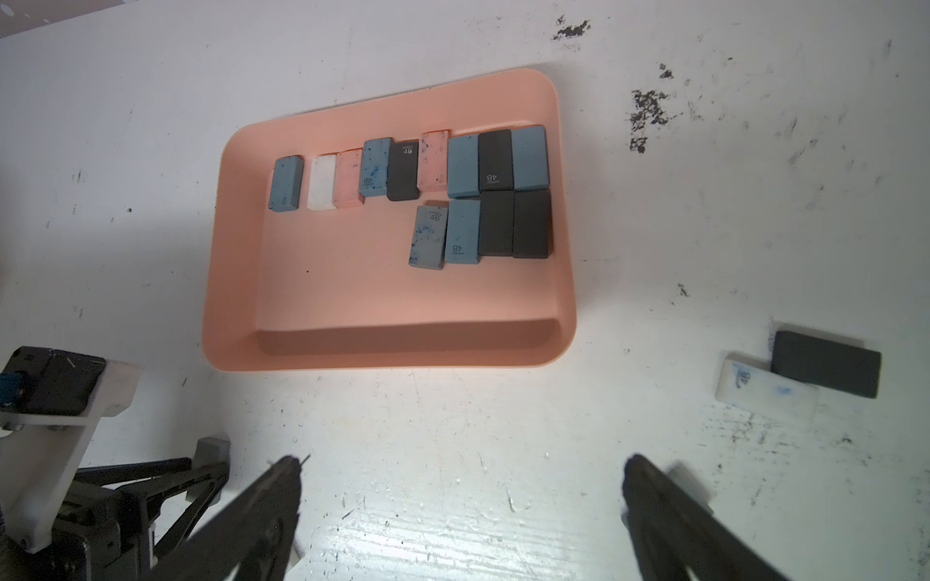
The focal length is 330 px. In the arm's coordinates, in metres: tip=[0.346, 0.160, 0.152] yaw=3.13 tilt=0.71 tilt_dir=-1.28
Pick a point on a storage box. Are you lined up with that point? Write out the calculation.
Storage box: pixel (352, 286)
Spot straight below the gripper: (513, 410)
Error right in the image: about -0.128 m
Error up in the image: about 0.087 m
Image right, in the arm's axes = (cos(yaw), sin(yaw)) = (cos(3.13), sin(3.13)) = (-1.000, 0.012)
Image up, in the arm's axes = (-sin(yaw), cos(yaw)) = (-0.012, -1.000)
Move = error right * image right + error up * image up = -0.128 * (-1.000, 0.012) + 0.087 * (-0.012, -1.000) = (0.127, -0.089) m
Target = tip + move = (0.346, 0.160) + (0.127, -0.089) = (0.473, 0.071) m
Length of the move = sqrt(0.127^2 + (-0.089)^2) = 0.155 m
Lined up (within 0.02 m)? 0.155 >= 0.02, so no
